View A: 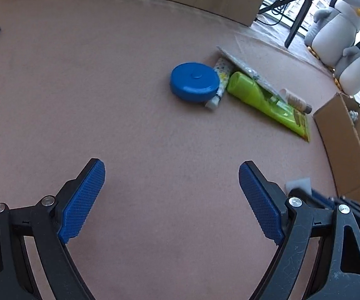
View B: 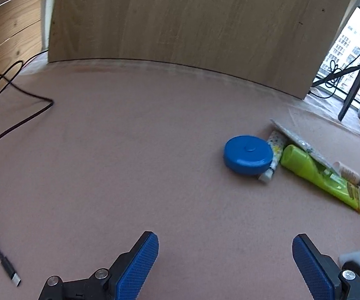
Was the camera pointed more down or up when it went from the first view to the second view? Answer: up
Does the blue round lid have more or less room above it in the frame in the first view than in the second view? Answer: less
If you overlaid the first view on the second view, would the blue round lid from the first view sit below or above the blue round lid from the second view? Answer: above
